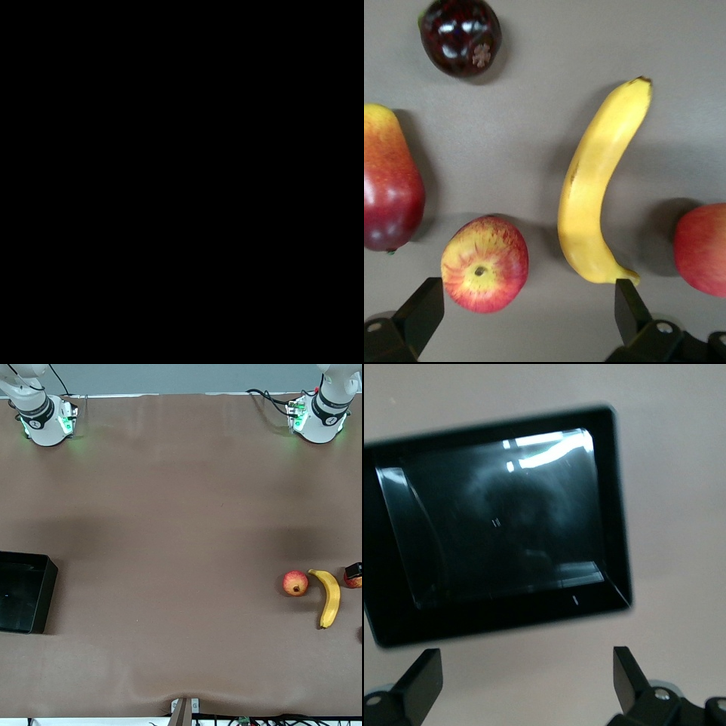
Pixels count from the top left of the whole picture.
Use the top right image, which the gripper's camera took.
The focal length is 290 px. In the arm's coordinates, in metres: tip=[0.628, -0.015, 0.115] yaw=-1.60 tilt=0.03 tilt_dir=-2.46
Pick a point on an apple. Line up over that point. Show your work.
Apple: at (485, 264)
Going straight down, the gripper lands at: (534, 234)
Error right in the picture ≈ -0.037 m
Error up in the picture ≈ -0.005 m
Picture right, in the arm's axes = (cos(yaw), sin(yaw)) = (cos(-1.60), sin(-1.60)) = (-0.029, -1.000)
Picture up, in the arm's axes = (-sin(yaw), cos(yaw)) = (1.000, -0.029)
Move = error right * picture right + error up * picture up = -0.037 * (-0.029, -1.000) + (-0.005) * (1.000, -0.029) = (-0.004, 0.037) m
Target = tip + move = (0.628, -0.015) + (-0.004, 0.037) = (0.624, 0.022) m
Length of the move = sqrt((-0.004)^2 + 0.037^2) = 0.037 m
Lined up already (within 0.02 m)? 0.037 >= 0.02, so no
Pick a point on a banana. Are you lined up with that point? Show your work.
Banana: at (594, 189)
Going straight down, the gripper lands at: (534, 234)
Error right in the picture ≈ 0.051 m
Error up in the picture ≈ 0.048 m
Picture right, in the arm's axes = (cos(yaw), sin(yaw)) = (cos(-1.60), sin(-1.60)) = (-0.029, -1.000)
Picture up, in the arm's axes = (-sin(yaw), cos(yaw)) = (1.000, -0.029)
Move = error right * picture right + error up * picture up = 0.051 * (-0.029, -1.000) + 0.048 * (1.000, -0.029) = (0.047, -0.052) m
Target = tip + move = (0.628, -0.015) + (0.047, -0.052) = (0.675, -0.067) m
Length of the move = sqrt(0.047^2 + (-0.052)^2) = 0.070 m
Lined up (within 0.02 m)? 0.070 >= 0.02, so no
